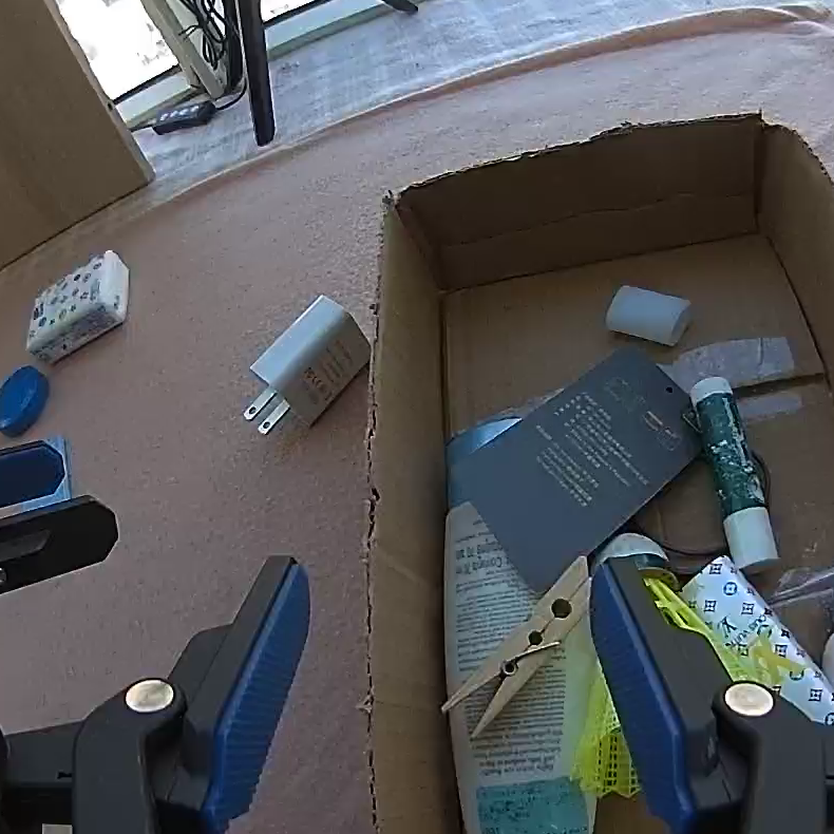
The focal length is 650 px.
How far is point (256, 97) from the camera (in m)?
0.43
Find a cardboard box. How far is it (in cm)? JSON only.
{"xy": [505, 263], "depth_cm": 28.8}
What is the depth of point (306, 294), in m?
0.34
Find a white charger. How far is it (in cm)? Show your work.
Pixel: (323, 349)
Endpoints: (272, 343), (332, 399)
Span in pixels = sqrt((332 - 272)^2 + (399 - 343)^2) = 82 px
Real span: about 3.6 cm
Depth = focal length * real span / span in pixels = 650 * 3.6 / 82 = 28.5 cm
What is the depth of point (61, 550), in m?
0.15
